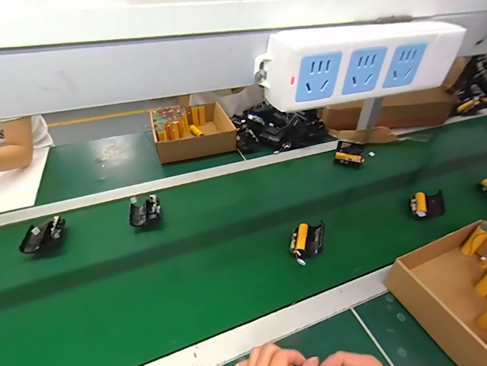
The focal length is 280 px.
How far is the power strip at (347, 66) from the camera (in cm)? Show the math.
Opposite edges: (254, 76), (460, 47)
Real span ≈ 17.2 cm
Span in pixels = sqrt((460 - 254)^2 + (76 - 47)^2) = 208 px
Distance = focal length * real span / span in pixels = 280 * 17.2 / 208 = 23.2 cm
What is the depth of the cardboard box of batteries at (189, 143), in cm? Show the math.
Opposite edges: (153, 139), (235, 126)
Real span ≈ 26.8 cm
Span in pixels = sqrt((235 - 153)^2 + (139 - 126)^2) = 83 px
Distance = focal length * real span / span in pixels = 280 * 26.8 / 83 = 90.4 cm
